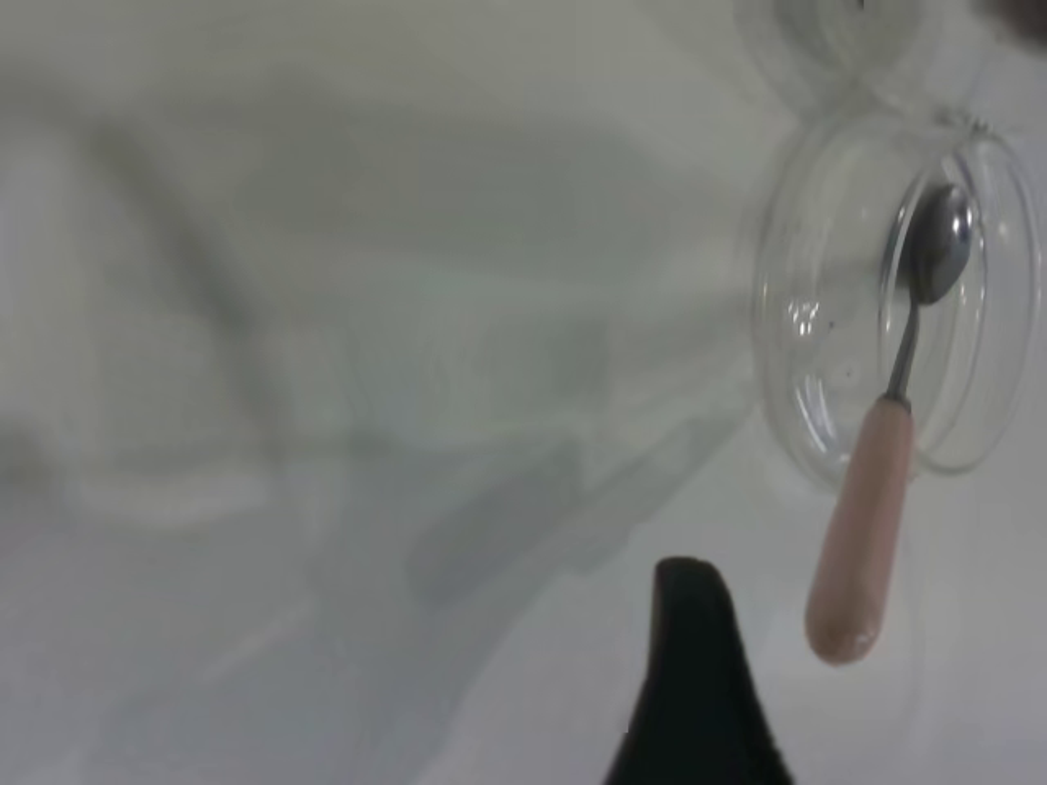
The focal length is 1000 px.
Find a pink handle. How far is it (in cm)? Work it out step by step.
Pixel: (848, 592)
Edges: (830, 524), (895, 539)
Size in the image = sqrt((895 - 830)**2 + (539 - 524)**2) = 67 px
Real size ~ 1.0 cm
Distance = focal length * real size / size in the image = 1000 * 1.0 / 67 = 14.9 cm
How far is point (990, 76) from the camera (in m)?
0.272
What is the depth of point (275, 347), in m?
0.137
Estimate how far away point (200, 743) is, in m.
0.136
